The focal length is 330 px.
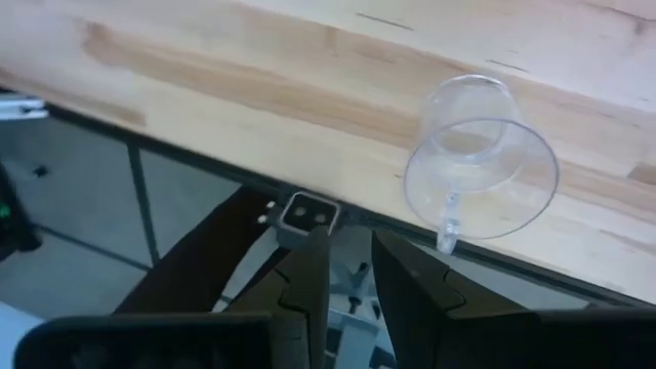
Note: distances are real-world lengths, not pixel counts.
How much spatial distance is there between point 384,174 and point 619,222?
17.8 cm

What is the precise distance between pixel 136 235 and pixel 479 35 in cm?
44.7

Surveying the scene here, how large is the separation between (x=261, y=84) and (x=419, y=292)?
9.17 inches

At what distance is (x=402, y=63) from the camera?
0.750ft

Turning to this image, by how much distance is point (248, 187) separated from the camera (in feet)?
1.084

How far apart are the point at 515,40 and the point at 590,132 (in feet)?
0.272

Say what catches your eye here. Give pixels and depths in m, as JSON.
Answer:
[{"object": "cup", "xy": [481, 165], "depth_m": 0.250}]

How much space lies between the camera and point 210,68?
27.2cm

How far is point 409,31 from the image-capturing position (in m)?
0.217

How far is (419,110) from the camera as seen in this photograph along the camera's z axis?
243 millimetres

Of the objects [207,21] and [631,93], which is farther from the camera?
[207,21]

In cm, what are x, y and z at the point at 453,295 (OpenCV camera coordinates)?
(2.5, 2.2, 6.5)

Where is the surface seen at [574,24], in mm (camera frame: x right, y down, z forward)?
(143, -93, 191)

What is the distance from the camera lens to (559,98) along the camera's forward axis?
0.214 m

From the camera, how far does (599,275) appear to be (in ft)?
0.906

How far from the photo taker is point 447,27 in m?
0.209

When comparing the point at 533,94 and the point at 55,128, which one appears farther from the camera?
the point at 55,128

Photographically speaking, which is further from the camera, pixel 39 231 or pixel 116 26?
pixel 39 231
